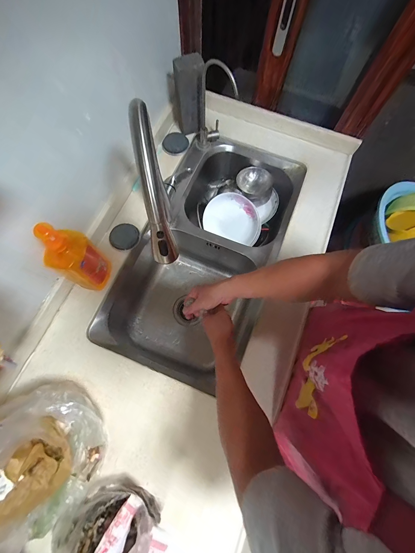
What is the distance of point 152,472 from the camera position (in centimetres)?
54.9

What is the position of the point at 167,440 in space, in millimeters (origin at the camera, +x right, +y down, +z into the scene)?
(-93, 376, 568)

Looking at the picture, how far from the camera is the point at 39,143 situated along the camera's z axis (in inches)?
40.89

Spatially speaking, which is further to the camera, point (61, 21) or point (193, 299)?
point (61, 21)

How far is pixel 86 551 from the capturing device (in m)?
0.460

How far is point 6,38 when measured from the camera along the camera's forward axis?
2.829 ft

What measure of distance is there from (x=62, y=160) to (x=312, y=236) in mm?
1098

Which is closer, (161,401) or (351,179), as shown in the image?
(161,401)

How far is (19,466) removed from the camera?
47.5 centimetres

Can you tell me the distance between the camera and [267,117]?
32.86 inches

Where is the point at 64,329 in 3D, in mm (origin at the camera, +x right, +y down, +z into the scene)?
(-359, 133, 622)

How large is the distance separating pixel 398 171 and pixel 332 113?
0.309 meters

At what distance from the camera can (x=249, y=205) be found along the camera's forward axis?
2.657 feet

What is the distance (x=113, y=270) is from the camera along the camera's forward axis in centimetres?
68.8

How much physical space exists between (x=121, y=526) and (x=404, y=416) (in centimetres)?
53.5

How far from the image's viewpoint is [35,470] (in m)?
0.486

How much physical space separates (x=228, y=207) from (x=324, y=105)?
0.498 metres

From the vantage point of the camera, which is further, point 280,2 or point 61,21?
point 61,21

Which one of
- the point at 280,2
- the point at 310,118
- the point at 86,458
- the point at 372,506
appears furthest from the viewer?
the point at 310,118

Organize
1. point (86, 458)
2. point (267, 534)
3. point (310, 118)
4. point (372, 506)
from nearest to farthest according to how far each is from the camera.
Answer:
1. point (372, 506)
2. point (267, 534)
3. point (86, 458)
4. point (310, 118)

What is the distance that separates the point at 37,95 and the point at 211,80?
0.701m

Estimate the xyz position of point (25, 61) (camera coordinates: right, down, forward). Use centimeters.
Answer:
(-67.1, -79.3, 91.3)

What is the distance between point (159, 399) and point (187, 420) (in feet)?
0.266
